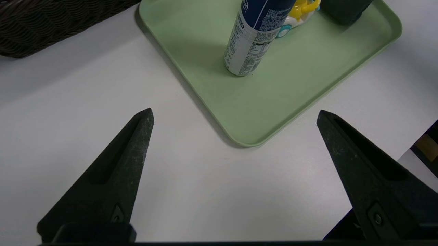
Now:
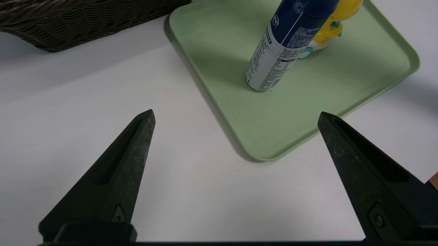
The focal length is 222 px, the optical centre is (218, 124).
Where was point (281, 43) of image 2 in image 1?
[253, 27]
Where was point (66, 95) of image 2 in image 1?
[42, 102]
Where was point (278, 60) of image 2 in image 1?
[253, 44]
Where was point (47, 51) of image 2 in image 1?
[14, 58]
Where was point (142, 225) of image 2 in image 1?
[137, 222]
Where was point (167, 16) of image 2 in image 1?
[137, 5]
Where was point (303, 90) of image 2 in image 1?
[284, 70]
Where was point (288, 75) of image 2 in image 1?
[269, 55]
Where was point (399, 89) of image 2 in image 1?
[382, 58]
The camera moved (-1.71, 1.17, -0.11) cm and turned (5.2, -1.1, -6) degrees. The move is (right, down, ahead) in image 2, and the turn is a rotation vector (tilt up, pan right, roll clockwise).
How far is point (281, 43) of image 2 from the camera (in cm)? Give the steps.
Same point in image 1: (253, 27)
Lens distortion: small
With the camera's turn undone = (253, 27) rotated by (-5.2, 1.1, 6) degrees = (265, 54)
Parallax in x = 265 - 281 = -16 px
Pixels from centre = 265 - 218 = 47 px
Depth = (focal length * move right - pixels from centre * move ahead) / parallax = (222 * (-1.71) - 47 * (-0.11)) / (-16) = (-379.62 - (-5.17)) / (-16) = -374.45 / (-16) = 23.4 cm
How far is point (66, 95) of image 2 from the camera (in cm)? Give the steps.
Same point in image 1: (42, 102)
Lens distortion: small
With the camera's turn undone = (42, 102) rotated by (-5.2, 1.1, 6) degrees = (52, 105)
Parallax in x = 52 - 66 = -14 px
Pixels from centre = 52 - 218 = -166 px
Depth = (focal length * move right - pixels from centre * move ahead) / parallax = (222 * (-1.71) - (-166) * (-0.11)) / (-14) = (-379.62 - 18.26) / (-14) = -397.88 / (-14) = 28.4 cm
